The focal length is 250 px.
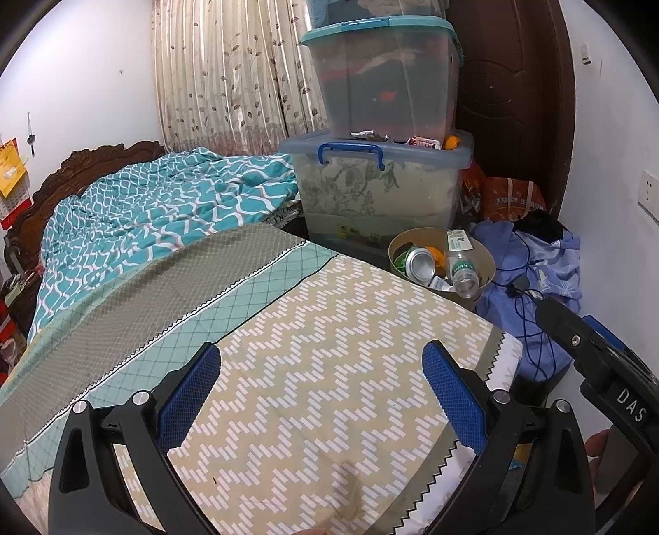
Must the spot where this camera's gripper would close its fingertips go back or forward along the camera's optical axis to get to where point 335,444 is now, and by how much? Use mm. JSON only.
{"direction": "forward", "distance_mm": 64}

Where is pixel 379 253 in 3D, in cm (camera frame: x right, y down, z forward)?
(14.4, -6.0, 62.7)

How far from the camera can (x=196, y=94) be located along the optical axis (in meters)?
1.335

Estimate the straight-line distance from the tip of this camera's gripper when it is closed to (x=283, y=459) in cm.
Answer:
14.6

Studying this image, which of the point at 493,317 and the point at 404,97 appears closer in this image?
the point at 404,97

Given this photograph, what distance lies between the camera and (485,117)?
877 mm

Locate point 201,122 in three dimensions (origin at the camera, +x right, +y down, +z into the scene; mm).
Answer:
(-919, -1163, 1483)

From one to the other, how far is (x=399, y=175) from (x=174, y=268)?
0.509 meters

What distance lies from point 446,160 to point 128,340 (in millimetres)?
644

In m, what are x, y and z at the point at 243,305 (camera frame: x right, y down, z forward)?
(-0.118, 0.043, 0.360)

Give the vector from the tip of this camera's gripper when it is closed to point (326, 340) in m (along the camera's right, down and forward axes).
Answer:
(0.004, 0.041, 0.165)

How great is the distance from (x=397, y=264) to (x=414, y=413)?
0.921 feet

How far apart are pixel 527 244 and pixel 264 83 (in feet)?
4.901

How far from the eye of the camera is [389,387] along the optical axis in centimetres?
23.7

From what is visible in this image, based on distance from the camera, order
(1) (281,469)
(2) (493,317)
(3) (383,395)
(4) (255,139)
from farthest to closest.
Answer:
(4) (255,139)
(2) (493,317)
(3) (383,395)
(1) (281,469)

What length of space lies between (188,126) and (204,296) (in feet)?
6.475

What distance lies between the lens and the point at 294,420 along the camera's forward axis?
217 mm

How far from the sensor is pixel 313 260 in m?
0.437

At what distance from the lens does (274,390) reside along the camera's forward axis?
246 mm

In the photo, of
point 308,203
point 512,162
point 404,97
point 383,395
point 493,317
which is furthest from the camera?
point 512,162

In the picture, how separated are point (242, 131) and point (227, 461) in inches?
68.61

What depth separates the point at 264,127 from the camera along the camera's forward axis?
1.308m

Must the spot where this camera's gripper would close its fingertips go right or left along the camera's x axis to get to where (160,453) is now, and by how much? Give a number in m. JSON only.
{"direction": "left", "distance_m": 0.040}

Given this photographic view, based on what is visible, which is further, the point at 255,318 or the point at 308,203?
the point at 308,203

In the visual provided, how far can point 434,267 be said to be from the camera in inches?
15.91

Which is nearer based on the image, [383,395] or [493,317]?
[383,395]

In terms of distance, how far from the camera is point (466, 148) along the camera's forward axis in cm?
44.2
